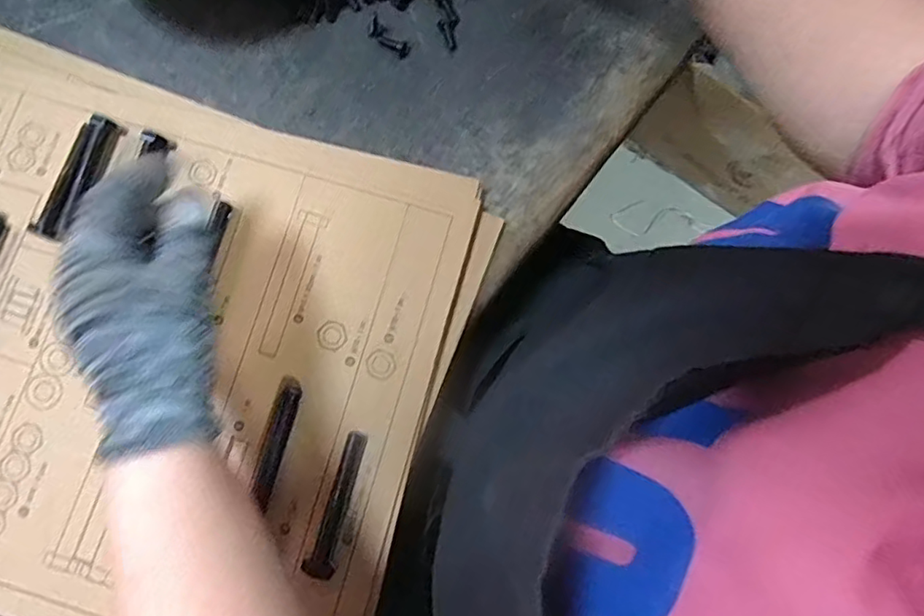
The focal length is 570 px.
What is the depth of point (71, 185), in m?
0.34
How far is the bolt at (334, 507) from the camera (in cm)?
31.4
